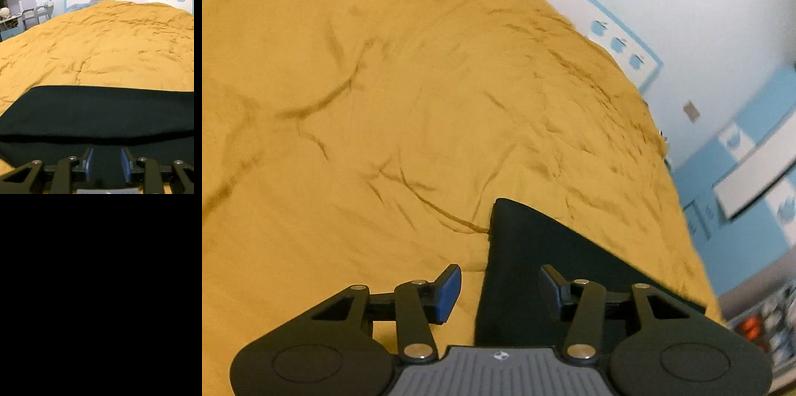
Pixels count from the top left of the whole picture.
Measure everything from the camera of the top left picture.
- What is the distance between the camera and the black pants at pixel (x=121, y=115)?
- approximately 0.264 meters
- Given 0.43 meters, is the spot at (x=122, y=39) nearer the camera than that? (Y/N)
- N
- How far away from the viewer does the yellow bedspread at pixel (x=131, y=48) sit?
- approximately 0.593 meters
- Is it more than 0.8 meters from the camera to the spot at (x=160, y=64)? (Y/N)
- N
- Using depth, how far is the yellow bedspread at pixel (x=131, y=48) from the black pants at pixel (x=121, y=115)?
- approximately 0.404 meters
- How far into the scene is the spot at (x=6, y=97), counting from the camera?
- approximately 0.381 meters
